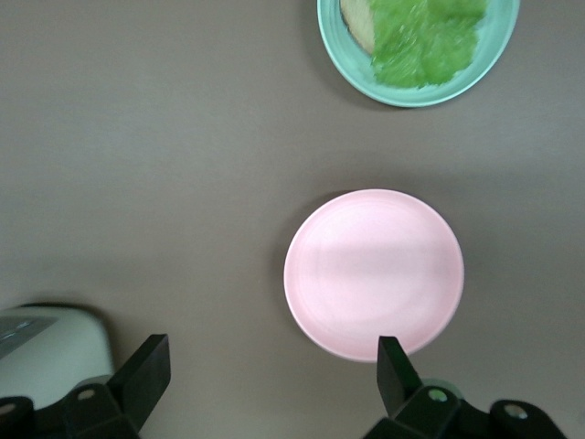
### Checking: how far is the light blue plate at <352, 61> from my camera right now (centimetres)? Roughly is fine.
37 cm

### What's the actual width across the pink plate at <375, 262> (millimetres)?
204 mm

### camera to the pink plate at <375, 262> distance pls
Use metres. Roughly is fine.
0.42 m

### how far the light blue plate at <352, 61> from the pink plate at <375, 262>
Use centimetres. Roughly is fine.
23 cm

